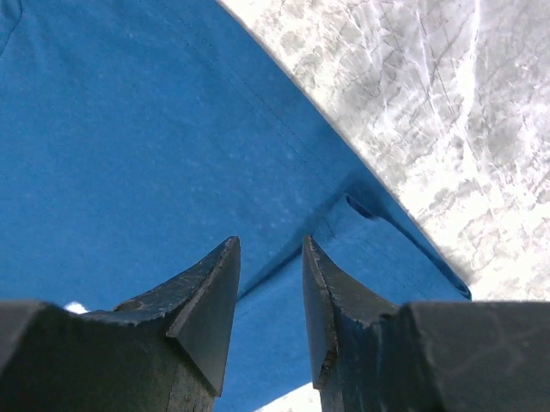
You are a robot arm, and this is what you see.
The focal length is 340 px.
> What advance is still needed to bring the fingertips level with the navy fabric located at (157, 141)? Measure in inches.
3.3
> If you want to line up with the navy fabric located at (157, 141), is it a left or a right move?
left
